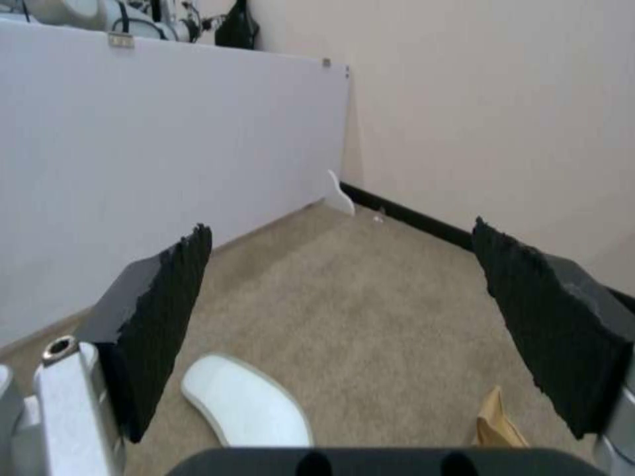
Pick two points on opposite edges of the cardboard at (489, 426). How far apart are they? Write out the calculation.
Real size ~ 5.7 cm
Edges: (476, 433), (509, 417)
Size in pixels = sqrt((509 - 476)**2 + (433 - 417)**2) = 37 px
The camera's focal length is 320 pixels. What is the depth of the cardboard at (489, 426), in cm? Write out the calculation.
Distance from the camera = focal length * real size / size in pixels = 320 * 5.7 / 37 = 49.3 cm
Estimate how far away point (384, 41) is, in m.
1.189
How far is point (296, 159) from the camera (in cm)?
113.6
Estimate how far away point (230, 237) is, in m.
0.959
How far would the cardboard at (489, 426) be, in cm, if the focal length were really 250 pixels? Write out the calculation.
Distance from the camera = focal length * real size / size in pixels = 250 * 5.7 / 37 = 38.5 cm
